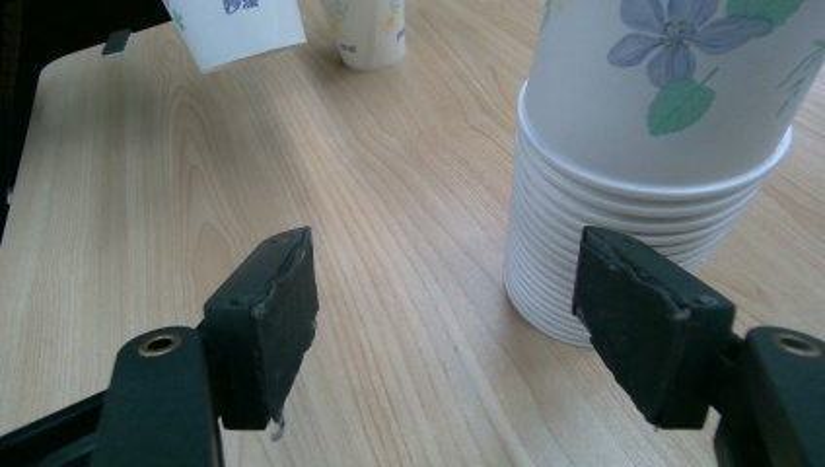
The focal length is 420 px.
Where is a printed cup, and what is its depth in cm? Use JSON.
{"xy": [232, 30], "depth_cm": 18.3}
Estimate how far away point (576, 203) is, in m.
0.119
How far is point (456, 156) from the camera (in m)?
0.262
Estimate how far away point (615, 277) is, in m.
0.082
